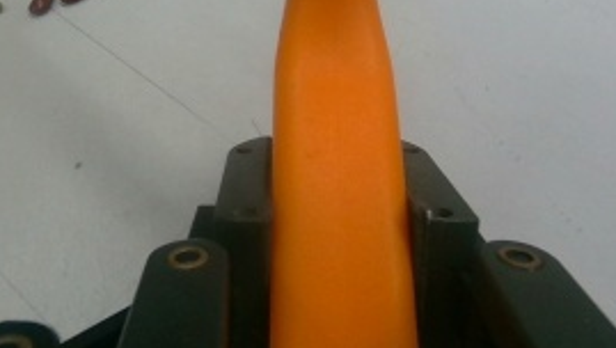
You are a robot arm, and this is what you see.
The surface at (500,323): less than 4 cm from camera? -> No
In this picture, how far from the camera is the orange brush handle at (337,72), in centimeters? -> 10 cm from the camera.
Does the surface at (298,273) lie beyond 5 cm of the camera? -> Yes
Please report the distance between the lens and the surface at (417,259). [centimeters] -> I'd say 8 cm.
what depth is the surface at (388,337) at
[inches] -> It's roughly 3 in from the lens.
